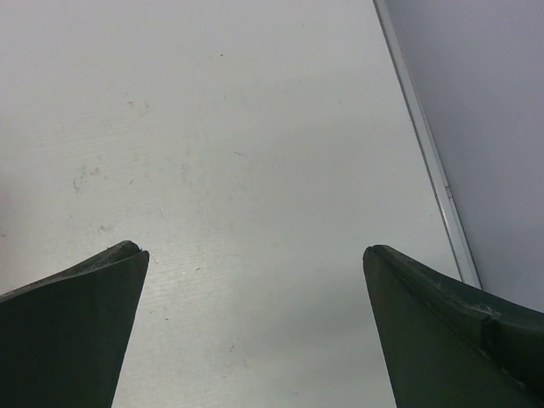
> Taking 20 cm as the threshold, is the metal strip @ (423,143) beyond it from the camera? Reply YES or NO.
YES
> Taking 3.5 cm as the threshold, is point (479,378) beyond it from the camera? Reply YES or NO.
YES
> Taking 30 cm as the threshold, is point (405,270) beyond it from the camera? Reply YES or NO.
NO
